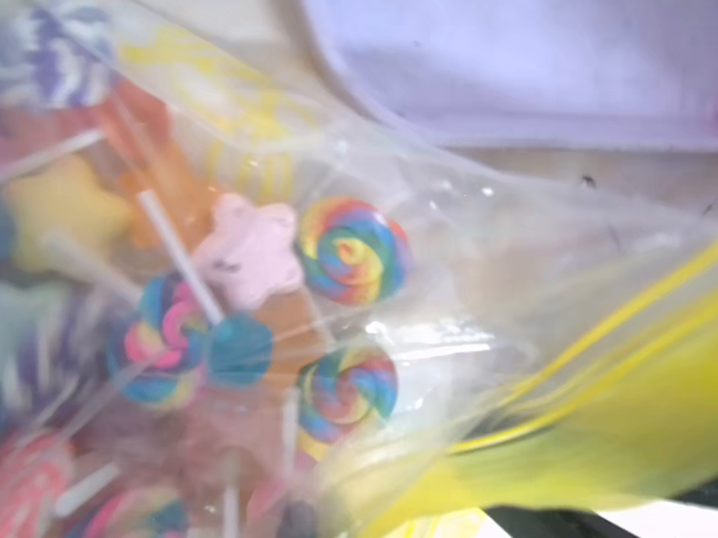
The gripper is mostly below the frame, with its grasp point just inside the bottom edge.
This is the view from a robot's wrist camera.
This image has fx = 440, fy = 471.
**depth from camera for the lilac tray located at column 498, row 24**
4.2in

**Is the gripper's aim off the lilac tray located at column 498, row 24 by no more than 2in? Return a boolean.**
False

